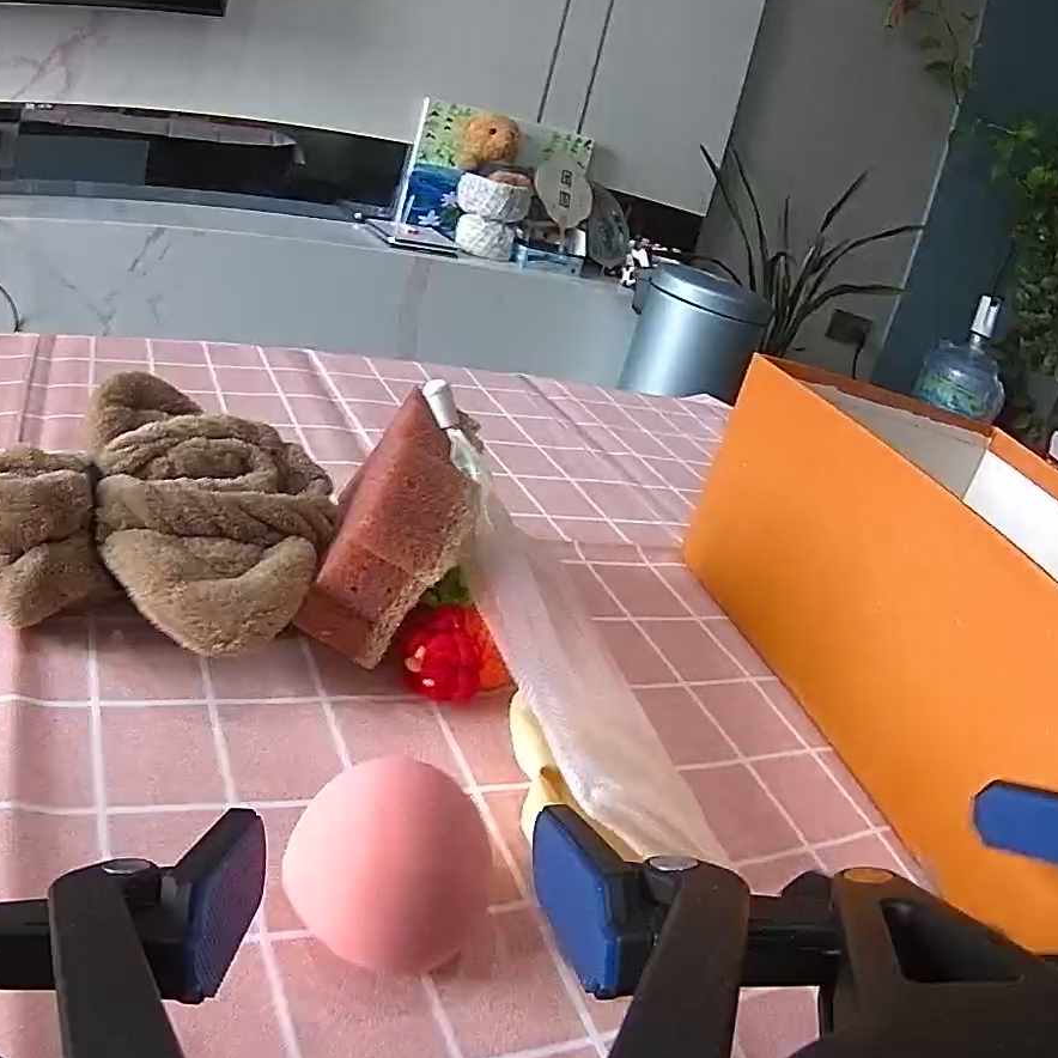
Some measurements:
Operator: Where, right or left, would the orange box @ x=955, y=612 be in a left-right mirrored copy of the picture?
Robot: left
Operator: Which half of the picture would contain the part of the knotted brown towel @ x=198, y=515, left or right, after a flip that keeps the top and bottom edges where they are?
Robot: right
